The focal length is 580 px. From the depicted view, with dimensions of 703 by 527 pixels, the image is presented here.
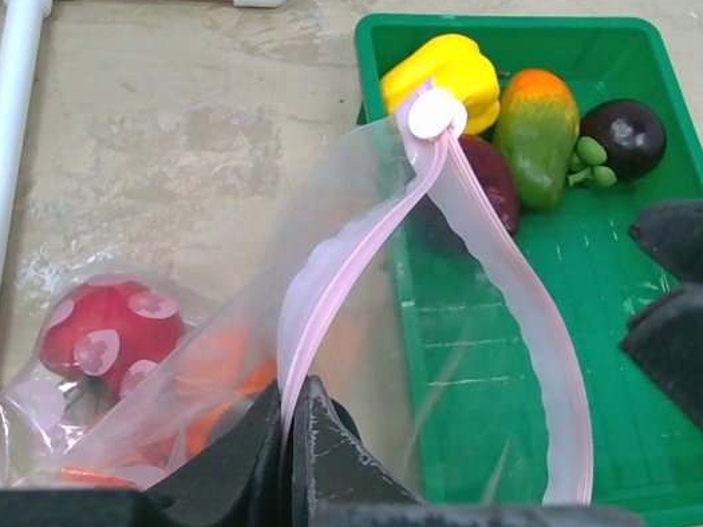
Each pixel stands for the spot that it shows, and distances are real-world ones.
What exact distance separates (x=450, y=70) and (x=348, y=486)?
38.3 cm

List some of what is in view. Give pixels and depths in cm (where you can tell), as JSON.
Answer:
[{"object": "zipper", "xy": [340, 252], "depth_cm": 14.5}, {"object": "zip-top bag", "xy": [193, 352], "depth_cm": 30.0}, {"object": "green tray", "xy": [555, 232], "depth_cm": 45.6}, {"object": "yellow pepper", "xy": [445, 74]}, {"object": "tabletop", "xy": [153, 138], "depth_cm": 43.8}]

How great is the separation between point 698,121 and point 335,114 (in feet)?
1.07

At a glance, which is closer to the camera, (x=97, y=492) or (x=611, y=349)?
(x=97, y=492)

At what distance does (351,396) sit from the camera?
15.16 inches

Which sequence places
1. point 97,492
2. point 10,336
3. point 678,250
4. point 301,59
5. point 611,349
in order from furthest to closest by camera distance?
point 301,59 > point 611,349 > point 10,336 > point 678,250 > point 97,492

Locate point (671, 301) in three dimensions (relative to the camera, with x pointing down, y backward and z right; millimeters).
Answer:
(5, -82, 45)

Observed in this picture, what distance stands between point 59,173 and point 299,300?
34.2cm

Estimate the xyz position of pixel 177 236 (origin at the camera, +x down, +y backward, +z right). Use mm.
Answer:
(-20, -410, -126)

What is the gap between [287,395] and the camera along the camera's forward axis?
0.401ft

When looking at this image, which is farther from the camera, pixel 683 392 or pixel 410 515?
pixel 683 392

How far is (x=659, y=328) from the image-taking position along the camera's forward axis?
0.08 m

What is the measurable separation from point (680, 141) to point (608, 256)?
0.318 feet

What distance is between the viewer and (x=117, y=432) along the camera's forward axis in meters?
0.29

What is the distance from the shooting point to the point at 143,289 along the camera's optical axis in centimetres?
31.6

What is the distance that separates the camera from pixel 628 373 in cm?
41.9

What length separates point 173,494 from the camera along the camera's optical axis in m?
0.07

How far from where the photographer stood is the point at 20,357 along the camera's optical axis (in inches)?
14.17
